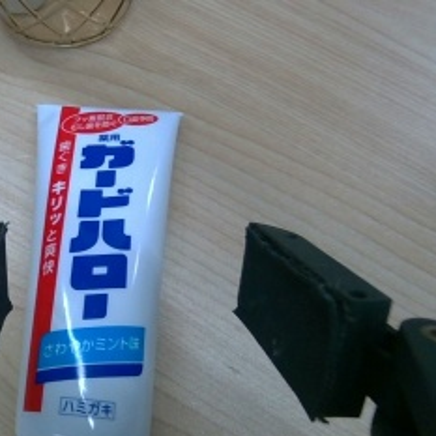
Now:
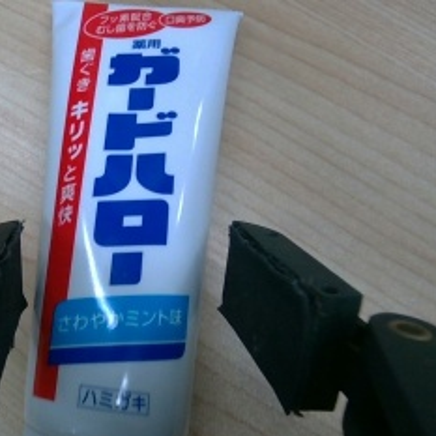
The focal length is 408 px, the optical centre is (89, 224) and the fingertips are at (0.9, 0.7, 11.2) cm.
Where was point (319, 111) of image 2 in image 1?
[246, 185]
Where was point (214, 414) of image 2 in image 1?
[174, 434]
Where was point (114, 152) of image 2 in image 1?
[85, 218]
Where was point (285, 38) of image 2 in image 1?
[217, 131]
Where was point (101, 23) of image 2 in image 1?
[75, 122]
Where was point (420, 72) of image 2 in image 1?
[319, 155]
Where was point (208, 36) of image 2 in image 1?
[156, 131]
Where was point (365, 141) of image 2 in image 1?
[283, 207]
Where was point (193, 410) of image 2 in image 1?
[154, 424]
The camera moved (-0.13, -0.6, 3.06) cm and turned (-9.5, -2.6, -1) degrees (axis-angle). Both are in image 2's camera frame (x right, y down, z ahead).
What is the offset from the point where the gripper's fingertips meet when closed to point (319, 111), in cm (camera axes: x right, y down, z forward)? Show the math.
Same point in image 1: (246, 185)
Lens distortion: small
Corrected for the turn = (246, 185) rotated by (9.5, 2.6, 1) degrees = (274, 117)
Disparity in x = 274 - 319 = -45 px
Pixels from centre = 274 - 89 = 185 px
Depth = (focal length * move right - pixels from centre * move ahead) / disparity = (408 * (-0.13) - 185 * 3.06) / (-45) = (-53.04 - 566.1) / (-45) = -619.14 / (-45) = 13.8 cm
Right of the camera = (x - centre x) * depth / focal length = (319 - 89) * 13.8 / 408 = 7.8 cm
Down from the camera = (y - centre y) * depth / focal length = (111 - 224) * 13.8 / 408 = -3.8 cm
Offset = (right, down, depth) - fingertips = (7.8, -3.8, 13.8) - (0.9, 0.7, 11.2) = (6.9, -4.5, 2.6) cm
Between the fingers? no
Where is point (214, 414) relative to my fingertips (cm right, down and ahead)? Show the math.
Same point in image 1: (174, 434)
Lens distortion: small
Corrected for the turn = (174, 434) rotated by (9.5, 2.6, 1) degrees = (184, 358)
Disparity in y = 358 - 414 = -56 px
Pixels from centre = 358 - 224 = 134 px
Depth = (focal length * move down - pixels from centre * move ahead) / disparity = (408 * (-0.6) - 134 * 3.06) / (-56) = (-244.8 - 410.04) / (-56) = -654.84 / (-56) = 11.7 cm
Right of the camera = (x - centre x) * depth / focal length = (214 - 89) * 11.7 / 408 = 3.6 cm
Down from the camera = (y - centre y) * depth / focal length = (414 - 224) * 11.7 / 408 = 5.4 cm
Offset = (right, down, depth) - fingertips = (3.6, 5.4, 11.7) - (0.9, 0.7, 11.2) = (2.7, 4.7, 0.5) cm
Between the fingers? no
